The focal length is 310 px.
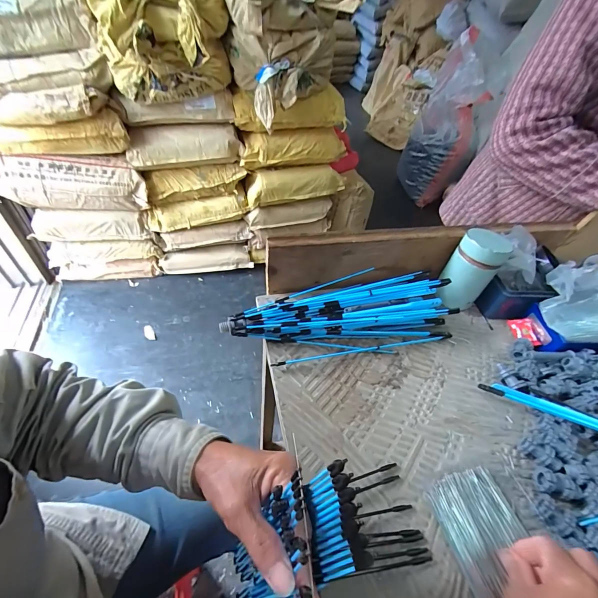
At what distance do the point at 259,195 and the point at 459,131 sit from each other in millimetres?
1367

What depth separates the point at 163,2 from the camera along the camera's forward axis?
0.85 metres

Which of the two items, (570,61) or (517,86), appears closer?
(570,61)

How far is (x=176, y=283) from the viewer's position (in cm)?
144.8

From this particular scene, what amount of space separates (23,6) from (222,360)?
1145 mm

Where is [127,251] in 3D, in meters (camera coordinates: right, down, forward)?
(-0.723, -0.199, 1.324)

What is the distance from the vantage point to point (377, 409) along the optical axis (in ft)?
1.23

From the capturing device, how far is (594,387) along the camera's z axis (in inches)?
15.52

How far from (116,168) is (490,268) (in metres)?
1.20

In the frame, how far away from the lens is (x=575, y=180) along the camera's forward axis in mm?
486

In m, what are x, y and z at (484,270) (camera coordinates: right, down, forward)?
(0.264, -0.040, 0.447)

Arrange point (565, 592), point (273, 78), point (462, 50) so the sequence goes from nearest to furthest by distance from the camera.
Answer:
1. point (565, 592)
2. point (273, 78)
3. point (462, 50)

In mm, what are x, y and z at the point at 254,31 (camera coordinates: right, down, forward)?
(-129, -769, 905)

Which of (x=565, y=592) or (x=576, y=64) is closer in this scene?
(x=565, y=592)

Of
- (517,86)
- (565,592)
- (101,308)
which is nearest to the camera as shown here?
(565,592)

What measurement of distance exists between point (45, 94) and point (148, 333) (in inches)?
32.23

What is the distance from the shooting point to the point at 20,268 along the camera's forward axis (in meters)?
1.27

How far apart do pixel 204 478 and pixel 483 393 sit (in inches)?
13.78

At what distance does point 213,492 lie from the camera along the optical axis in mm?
235

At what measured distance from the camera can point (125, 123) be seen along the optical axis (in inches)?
41.06

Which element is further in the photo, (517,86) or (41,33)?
(41,33)

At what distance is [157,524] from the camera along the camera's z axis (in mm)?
427

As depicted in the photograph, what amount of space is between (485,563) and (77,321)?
1.48 m
